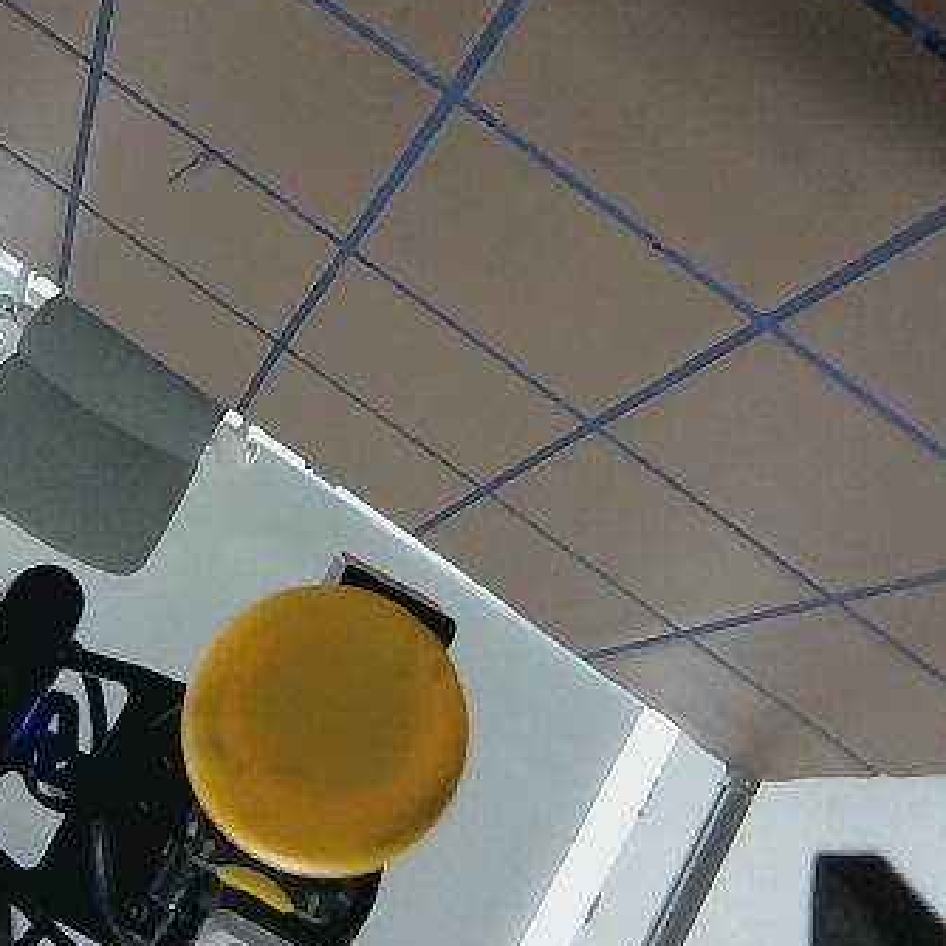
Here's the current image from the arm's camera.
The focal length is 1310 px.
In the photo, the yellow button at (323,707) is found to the left of the gripper.
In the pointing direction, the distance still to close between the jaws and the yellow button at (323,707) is 2.6 cm.
